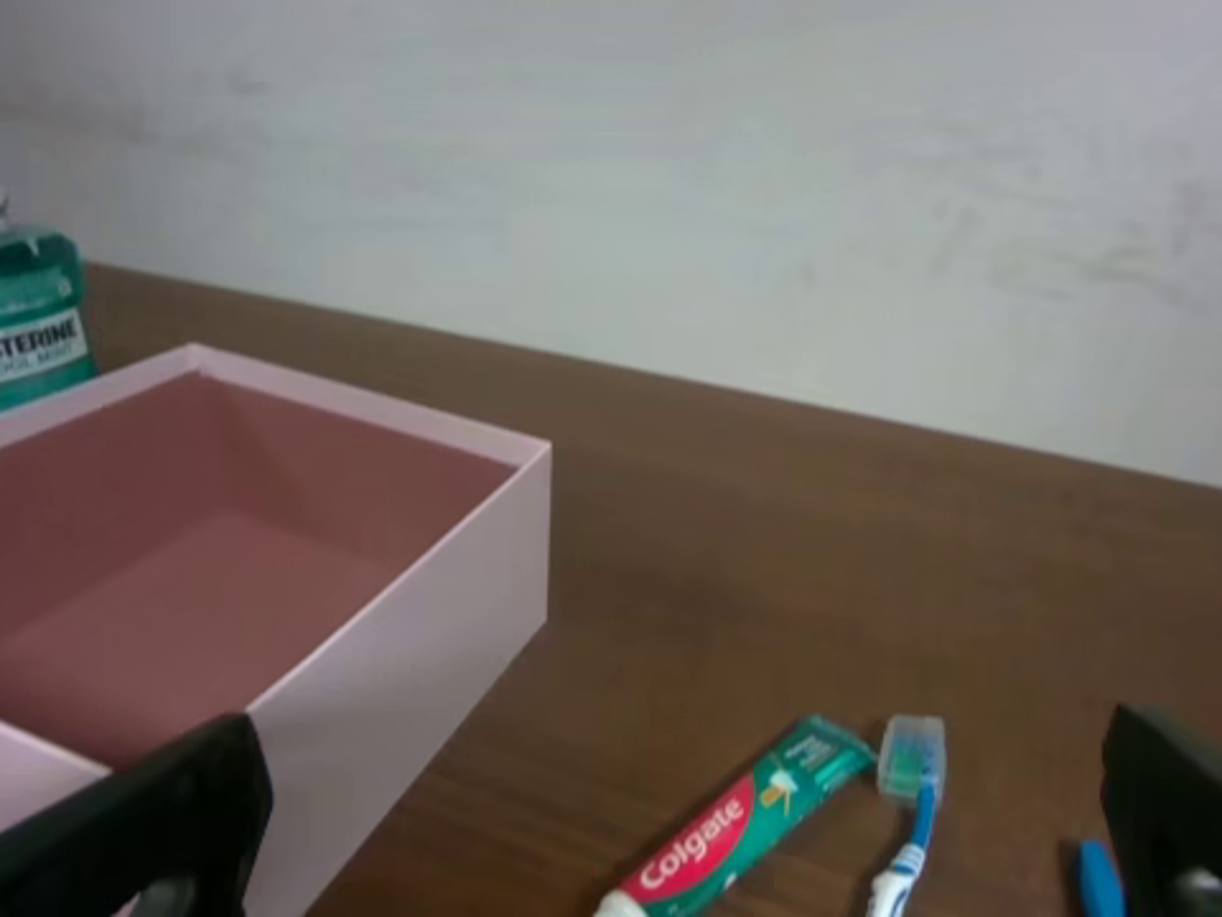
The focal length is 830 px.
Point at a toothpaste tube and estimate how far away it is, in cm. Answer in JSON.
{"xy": [800, 773], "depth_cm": 29.9}
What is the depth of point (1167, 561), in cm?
48.2
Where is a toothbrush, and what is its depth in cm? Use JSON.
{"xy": [912, 765], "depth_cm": 30.9}
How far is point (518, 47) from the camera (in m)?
0.58
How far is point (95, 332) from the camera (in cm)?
61.9
